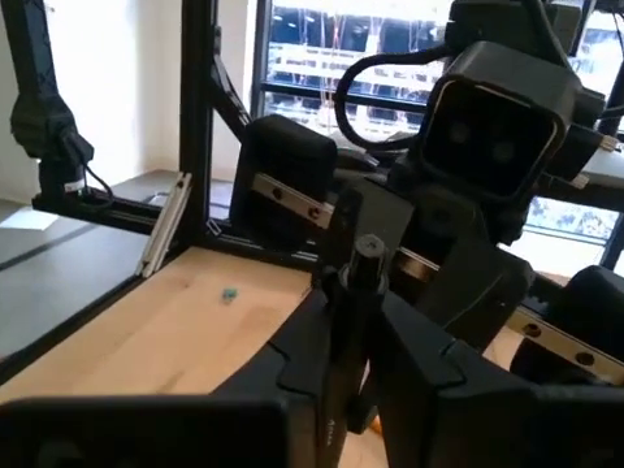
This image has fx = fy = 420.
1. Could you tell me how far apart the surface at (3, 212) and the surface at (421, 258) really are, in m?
3.259
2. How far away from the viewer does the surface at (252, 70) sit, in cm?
337.9
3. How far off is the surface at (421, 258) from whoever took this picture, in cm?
17.2
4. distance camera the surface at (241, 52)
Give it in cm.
329.0
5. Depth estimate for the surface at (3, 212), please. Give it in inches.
106.6
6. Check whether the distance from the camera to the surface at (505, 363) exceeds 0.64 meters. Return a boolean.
false
